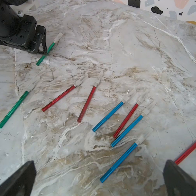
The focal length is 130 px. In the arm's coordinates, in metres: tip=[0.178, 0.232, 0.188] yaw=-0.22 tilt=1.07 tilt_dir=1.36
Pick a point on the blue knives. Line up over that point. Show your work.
Blue knives: pixel (118, 162)
Going straight down, the gripper lands at: (102, 182)
Gap right in the image ≈ 0.028 m
Gap up in the image ≈ 0.029 m
Image right, in the arm's axes = (cos(yaw), sin(yaw)) = (cos(-0.22), sin(-0.22)) = (0.976, -0.218)
Image up, in the arm's axes = (-sin(yaw), cos(yaw)) = (0.218, 0.976)
Move = gap right × image right + gap up × image up = 0.028 × (0.976, -0.218) + 0.029 × (0.218, 0.976) = (0.034, 0.022) m
Target = tip + move = (0.178, 0.232) + (0.034, 0.022) = (0.212, 0.254) m
Length of the move = √(0.034² + 0.022²) = 0.040 m
Lined up before the move (within 0.02 m)? 0.040 ≥ 0.02, so no
